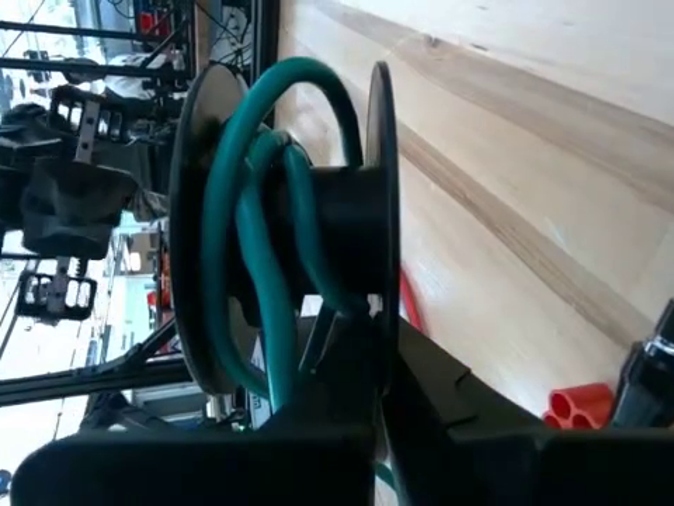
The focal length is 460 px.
Out of point [250, 218] and point [513, 111], which one is the farther away?
point [513, 111]
What's the distance from my viewpoint to the wooden table at [563, 183], in cm? Number only.
13.9
Give me the depth of the spool at [353, 211]. Report lengths in cm. Number only.
9.8
How far is the spool at [353, 211] located from point [431, 311], in cm? Number only.
13.7
I need the actual distance from the wooden table at [563, 183] to point [513, 111], not the on-screen one. Report lengths in cm. Number only.
3.6
